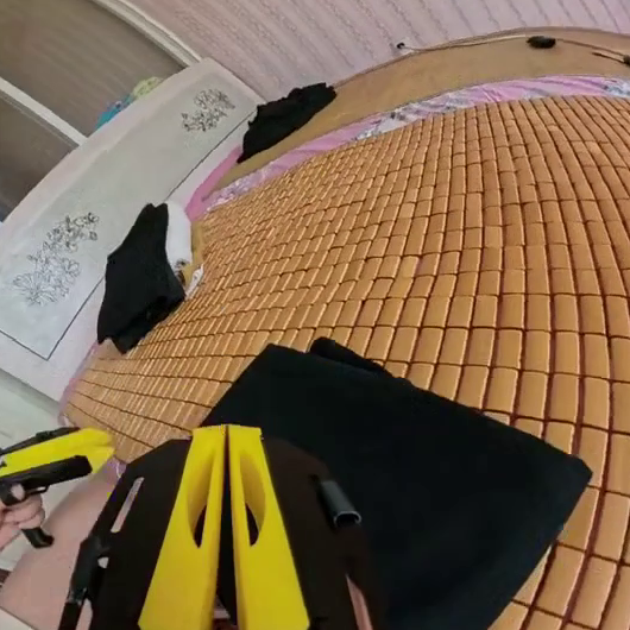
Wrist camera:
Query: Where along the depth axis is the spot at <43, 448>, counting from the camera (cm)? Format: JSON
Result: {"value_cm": 21.4}
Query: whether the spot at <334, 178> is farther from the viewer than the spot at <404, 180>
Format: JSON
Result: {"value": true}
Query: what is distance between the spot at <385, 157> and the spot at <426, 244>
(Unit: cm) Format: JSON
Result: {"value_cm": 34.5}
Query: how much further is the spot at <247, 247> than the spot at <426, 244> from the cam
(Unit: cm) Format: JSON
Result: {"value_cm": 31.2}
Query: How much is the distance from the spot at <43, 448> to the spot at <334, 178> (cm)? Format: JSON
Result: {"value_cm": 73.9}
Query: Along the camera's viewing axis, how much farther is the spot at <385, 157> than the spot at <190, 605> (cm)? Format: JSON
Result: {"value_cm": 64.8}
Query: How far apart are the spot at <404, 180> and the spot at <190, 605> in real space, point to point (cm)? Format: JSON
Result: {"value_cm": 63.5}
